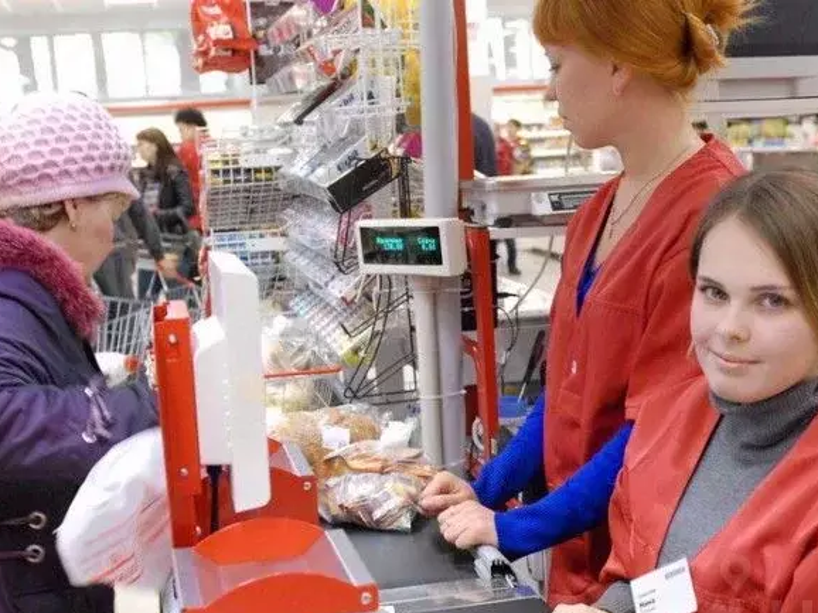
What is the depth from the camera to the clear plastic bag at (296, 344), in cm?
305.7
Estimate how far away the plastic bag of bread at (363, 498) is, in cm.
189.1
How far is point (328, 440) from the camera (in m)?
2.191
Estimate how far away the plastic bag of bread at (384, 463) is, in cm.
204.7
